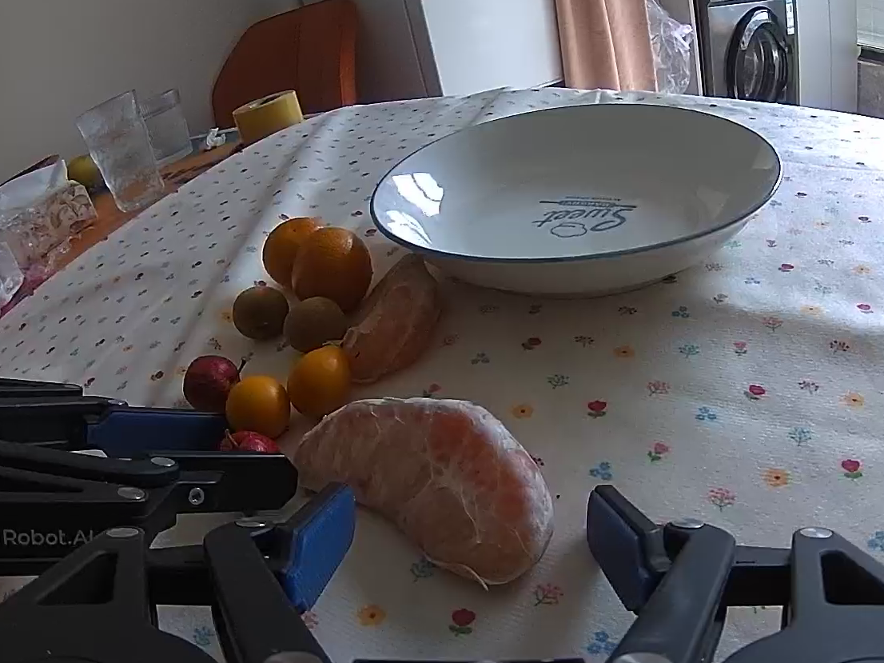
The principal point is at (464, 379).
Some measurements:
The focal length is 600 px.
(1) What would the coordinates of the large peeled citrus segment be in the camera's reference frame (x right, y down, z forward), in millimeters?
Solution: (-7, 39, 169)
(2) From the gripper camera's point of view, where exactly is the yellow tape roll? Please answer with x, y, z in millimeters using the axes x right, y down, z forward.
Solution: (-231, -272, 628)
